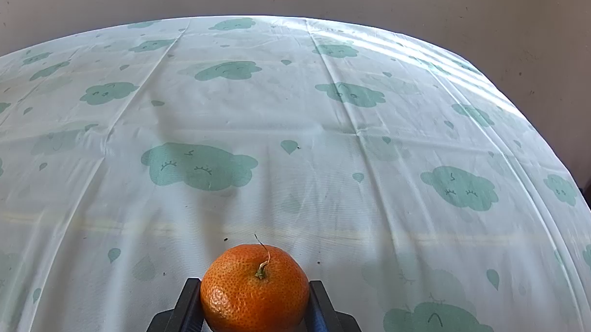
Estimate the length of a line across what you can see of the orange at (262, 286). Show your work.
Real size ~ 3.9 cm
Edges: (212, 330), (294, 260)
Apparent size = sqrt((294 - 212)**2 + (330 - 260)**2) = 108 px
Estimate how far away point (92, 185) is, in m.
0.170
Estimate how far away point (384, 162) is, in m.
0.188
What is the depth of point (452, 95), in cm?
27.5
